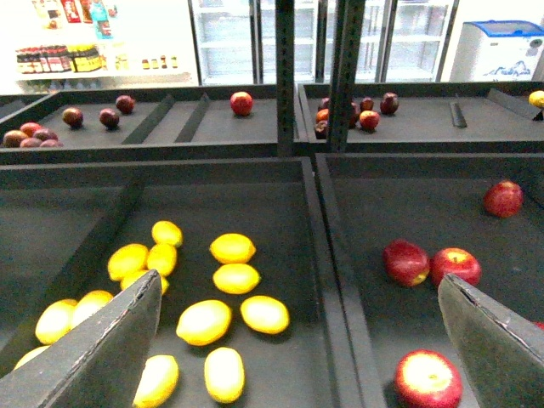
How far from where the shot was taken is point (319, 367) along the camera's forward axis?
0.51m

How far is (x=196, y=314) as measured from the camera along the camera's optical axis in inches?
20.89

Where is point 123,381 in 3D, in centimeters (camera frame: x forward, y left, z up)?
(8.1, 3.6, -4.2)

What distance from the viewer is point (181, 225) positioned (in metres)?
0.82

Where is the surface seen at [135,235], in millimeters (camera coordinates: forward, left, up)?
(800, 324, -64)

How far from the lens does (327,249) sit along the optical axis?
2.021 ft

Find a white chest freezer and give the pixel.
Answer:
(498, 51)

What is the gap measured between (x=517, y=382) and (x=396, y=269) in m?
0.58

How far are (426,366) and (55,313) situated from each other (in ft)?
1.88

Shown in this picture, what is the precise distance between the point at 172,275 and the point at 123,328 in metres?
0.62

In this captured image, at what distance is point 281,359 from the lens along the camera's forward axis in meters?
0.52

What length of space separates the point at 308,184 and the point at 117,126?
92.7cm

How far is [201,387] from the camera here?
0.48m

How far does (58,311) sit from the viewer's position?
1.832 ft

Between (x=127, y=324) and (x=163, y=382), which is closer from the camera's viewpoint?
(x=127, y=324)

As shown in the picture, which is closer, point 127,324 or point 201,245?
point 127,324

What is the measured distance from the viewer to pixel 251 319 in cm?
54.9
